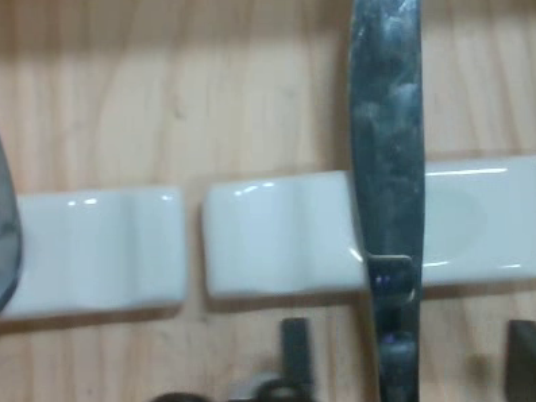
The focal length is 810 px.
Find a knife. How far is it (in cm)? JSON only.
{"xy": [386, 131], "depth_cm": 22.4}
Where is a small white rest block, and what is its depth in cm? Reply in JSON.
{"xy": [512, 219], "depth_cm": 22.0}
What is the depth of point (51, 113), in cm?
23.8
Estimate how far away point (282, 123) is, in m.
0.236
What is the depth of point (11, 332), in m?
0.228
